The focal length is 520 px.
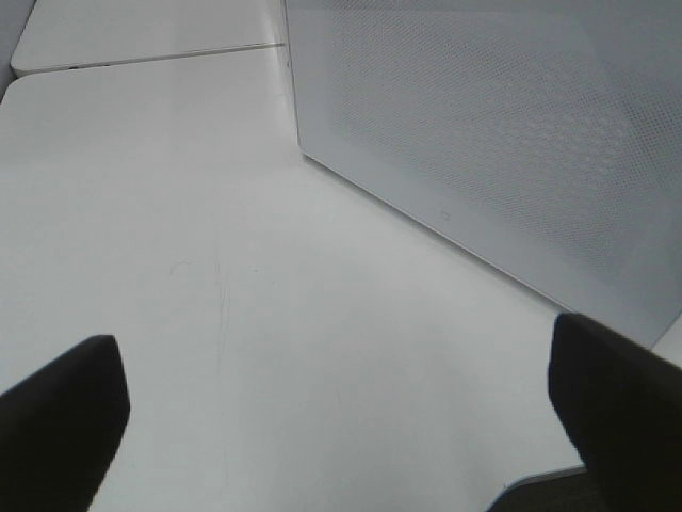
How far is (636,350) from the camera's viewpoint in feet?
0.325

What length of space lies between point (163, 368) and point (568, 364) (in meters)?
0.343

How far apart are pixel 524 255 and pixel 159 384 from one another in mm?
287

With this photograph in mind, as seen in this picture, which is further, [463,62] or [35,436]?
[463,62]

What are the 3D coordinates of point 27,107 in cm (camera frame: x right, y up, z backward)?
(-36.6, 14.7, -62.4)

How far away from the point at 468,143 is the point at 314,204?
0.598 feet

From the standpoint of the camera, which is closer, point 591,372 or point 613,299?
point 591,372

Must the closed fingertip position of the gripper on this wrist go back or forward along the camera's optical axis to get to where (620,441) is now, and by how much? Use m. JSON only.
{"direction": "back", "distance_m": 0.024}

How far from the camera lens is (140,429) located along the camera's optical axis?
1.201 ft

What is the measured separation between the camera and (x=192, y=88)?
63.9cm

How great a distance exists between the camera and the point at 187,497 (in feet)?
1.102

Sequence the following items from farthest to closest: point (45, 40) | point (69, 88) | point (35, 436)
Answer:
point (45, 40) → point (69, 88) → point (35, 436)

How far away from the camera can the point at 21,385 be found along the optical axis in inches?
3.71

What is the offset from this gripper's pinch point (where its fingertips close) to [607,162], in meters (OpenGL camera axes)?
(0.150, 0.071, -0.174)

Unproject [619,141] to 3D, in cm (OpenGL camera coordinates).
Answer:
(14.9, 4.9, -28.3)

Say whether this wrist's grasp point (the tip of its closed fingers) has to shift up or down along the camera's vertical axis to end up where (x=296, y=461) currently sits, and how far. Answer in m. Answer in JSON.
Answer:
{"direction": "down", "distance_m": 0.119}

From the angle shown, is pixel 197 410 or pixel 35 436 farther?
pixel 197 410

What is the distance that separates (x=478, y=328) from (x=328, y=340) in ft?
0.385

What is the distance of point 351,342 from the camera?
405 millimetres

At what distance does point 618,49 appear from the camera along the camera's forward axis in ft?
0.837

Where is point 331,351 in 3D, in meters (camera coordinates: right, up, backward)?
(-0.005, -0.090, -0.400)

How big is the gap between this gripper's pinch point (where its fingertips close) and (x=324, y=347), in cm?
28.8

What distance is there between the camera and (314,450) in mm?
353

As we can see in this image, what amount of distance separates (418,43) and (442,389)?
0.786ft

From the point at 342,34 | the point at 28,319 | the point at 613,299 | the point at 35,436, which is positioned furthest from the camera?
the point at 28,319

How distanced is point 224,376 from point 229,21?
1.767ft

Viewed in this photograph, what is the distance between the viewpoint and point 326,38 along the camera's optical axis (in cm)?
41.4
